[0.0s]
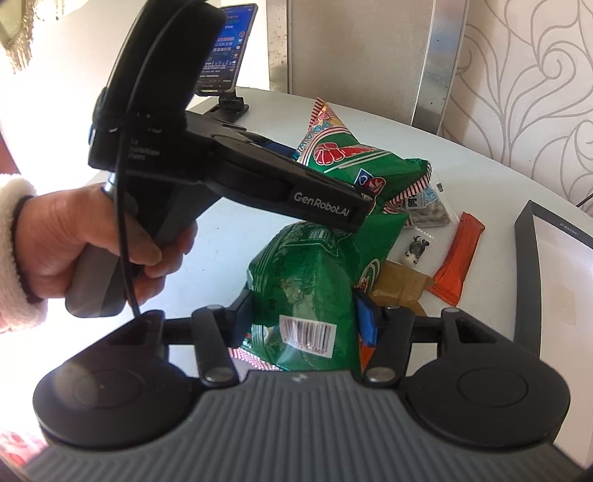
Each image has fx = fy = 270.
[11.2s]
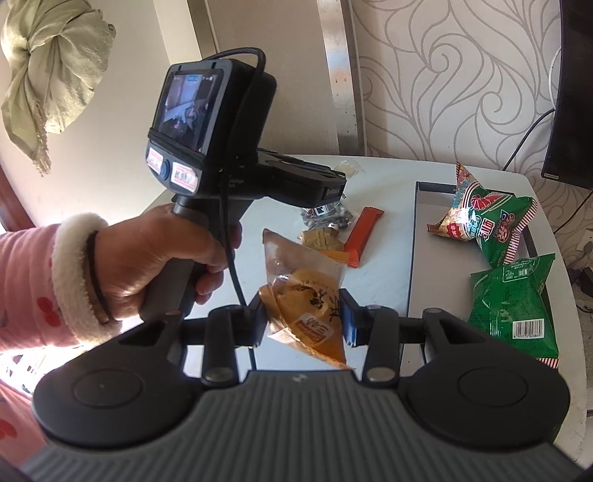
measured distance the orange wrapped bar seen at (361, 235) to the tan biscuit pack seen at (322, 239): 61 millimetres.
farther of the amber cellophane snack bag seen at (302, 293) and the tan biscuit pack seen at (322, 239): The tan biscuit pack.
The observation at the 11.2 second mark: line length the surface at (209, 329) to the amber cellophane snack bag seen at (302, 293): 50 millimetres.
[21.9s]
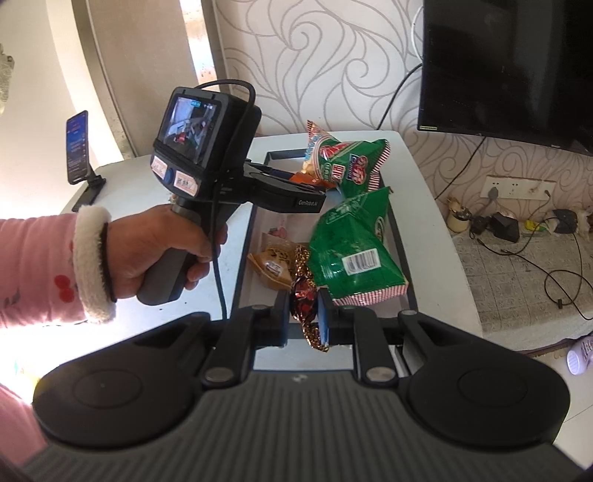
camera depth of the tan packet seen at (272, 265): 272 millimetres.
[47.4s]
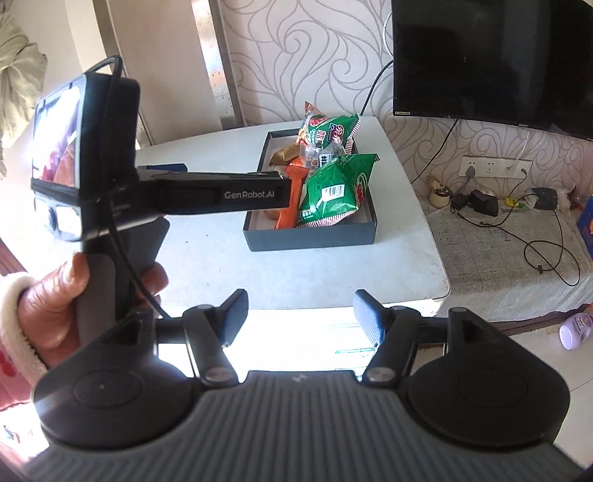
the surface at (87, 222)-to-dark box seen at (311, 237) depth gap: 255 millimetres.
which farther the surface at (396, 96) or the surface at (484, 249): The surface at (484, 249).
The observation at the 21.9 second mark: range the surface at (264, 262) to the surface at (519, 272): 813 millimetres.
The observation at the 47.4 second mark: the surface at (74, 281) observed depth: 104 millimetres.
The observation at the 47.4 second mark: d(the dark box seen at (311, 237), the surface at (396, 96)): 521 millimetres.
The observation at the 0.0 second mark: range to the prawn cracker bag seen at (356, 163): 196 millimetres.
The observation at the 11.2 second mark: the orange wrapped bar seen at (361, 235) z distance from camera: 372 millimetres.
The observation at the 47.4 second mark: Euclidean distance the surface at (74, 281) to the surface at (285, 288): 248 millimetres.
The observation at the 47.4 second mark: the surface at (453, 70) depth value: 553 millimetres.
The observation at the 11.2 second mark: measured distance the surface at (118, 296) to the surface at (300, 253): 126 millimetres.
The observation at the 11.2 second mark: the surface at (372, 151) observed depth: 671 millimetres.
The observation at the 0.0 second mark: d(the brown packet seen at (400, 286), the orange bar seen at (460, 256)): 86 millimetres.
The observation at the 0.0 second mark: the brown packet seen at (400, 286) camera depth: 189 millimetres.
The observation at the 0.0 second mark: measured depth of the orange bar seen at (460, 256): 226 millimetres.
